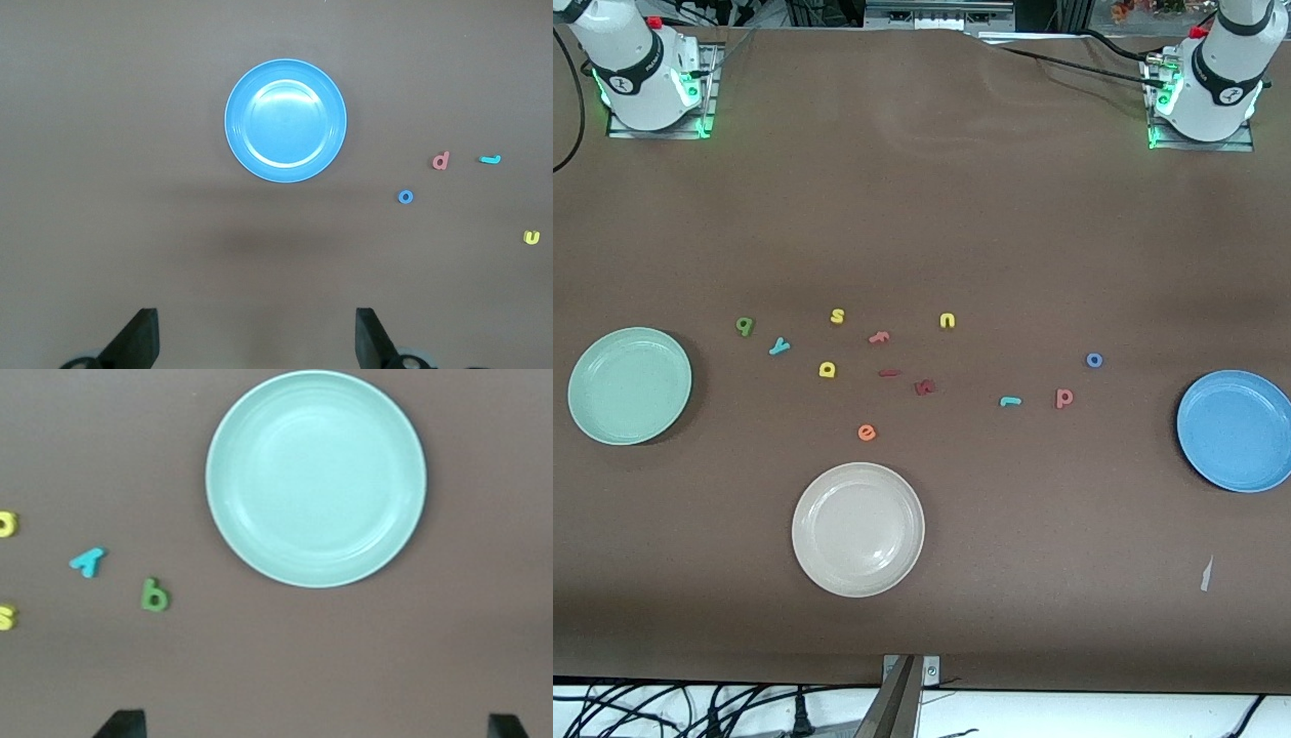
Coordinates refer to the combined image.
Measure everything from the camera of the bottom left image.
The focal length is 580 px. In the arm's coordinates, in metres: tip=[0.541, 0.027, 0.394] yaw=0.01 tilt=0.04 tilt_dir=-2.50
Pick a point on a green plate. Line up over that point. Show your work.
Green plate: pixel (315, 477)
Where the gripper would land: (359, 520)
Offset right in the image ≈ -0.041 m
Offset up in the image ≈ 0.040 m
Image right, in the arm's axes = (cos(yaw), sin(yaw)) = (cos(0.01), sin(0.01)) = (1.000, 0.010)
Image up, in the arm's axes = (-sin(yaw), cos(yaw)) = (-0.010, 1.000)
Move = offset right × image right + offset up × image up = -0.041 × (1.000, 0.010) + 0.040 × (-0.010, 1.000) = (-0.041, 0.040) m
Target = tip + move = (0.541, 0.027) + (-0.041, 0.040) = (0.500, 0.067) m
Distance to move = √((-0.041)² + 0.040²) = 0.057 m
Lined up to begin with (within 0.02 m)? 0.057 ≥ 0.02, so no
